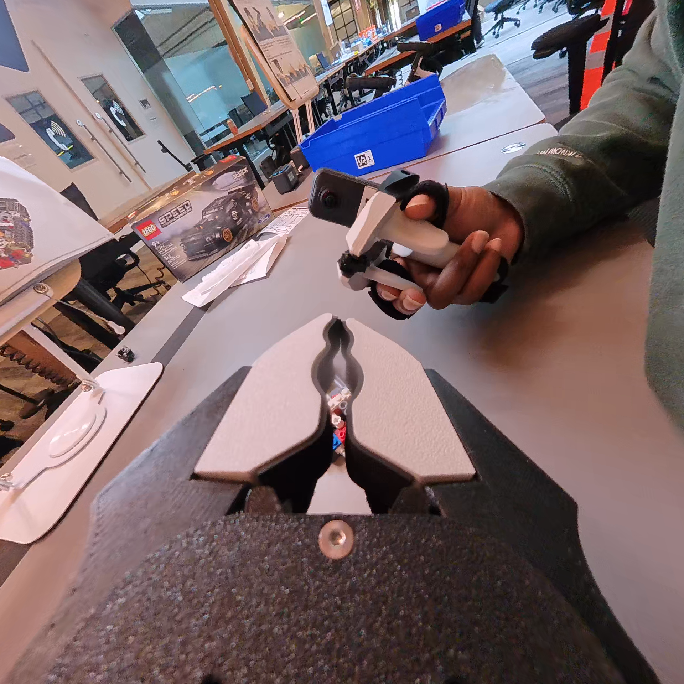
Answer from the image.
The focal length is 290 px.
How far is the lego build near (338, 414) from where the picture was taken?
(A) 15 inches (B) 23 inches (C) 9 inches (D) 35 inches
C
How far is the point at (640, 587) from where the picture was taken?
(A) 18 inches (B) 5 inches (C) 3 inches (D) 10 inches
B
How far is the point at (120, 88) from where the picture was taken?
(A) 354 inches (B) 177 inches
B
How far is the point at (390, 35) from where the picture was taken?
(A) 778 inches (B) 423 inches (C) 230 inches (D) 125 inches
D
